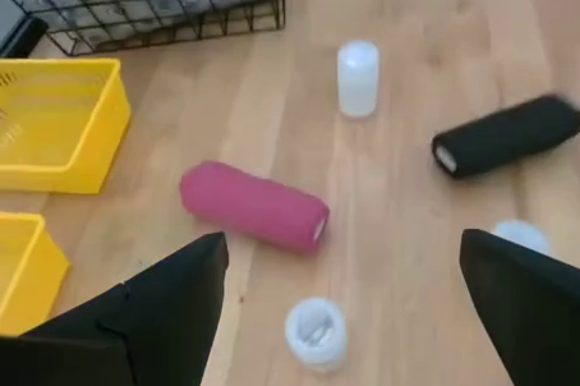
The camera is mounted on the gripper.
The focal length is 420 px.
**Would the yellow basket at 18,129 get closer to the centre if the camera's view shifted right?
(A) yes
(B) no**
(B) no

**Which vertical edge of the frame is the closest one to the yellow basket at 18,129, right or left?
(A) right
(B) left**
(B) left

